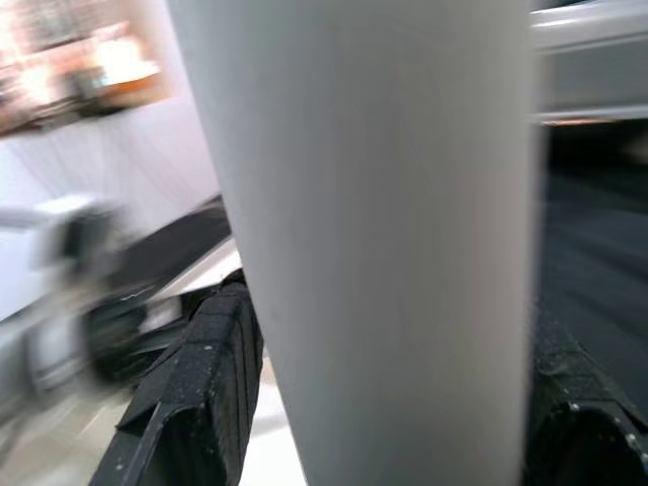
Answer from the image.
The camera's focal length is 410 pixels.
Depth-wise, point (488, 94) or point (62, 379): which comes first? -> point (488, 94)
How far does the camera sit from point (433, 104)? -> 46 mm
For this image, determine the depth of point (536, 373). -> 62 mm
